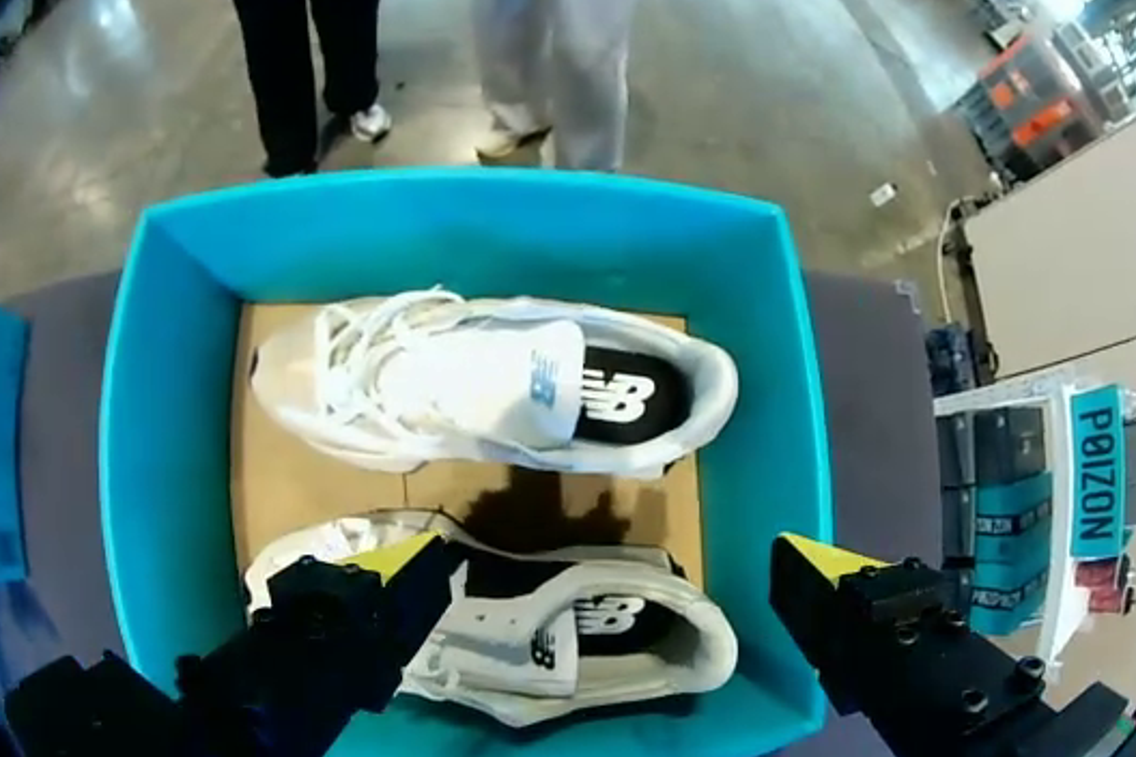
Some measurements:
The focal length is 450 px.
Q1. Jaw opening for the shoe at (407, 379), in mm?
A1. 75 mm

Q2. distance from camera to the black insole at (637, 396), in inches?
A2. 10.3 in

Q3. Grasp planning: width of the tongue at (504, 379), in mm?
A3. 51 mm

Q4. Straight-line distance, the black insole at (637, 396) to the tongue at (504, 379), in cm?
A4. 8.7 cm

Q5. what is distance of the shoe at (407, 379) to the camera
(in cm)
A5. 20.0 cm

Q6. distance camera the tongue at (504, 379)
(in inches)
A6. 8.1 in

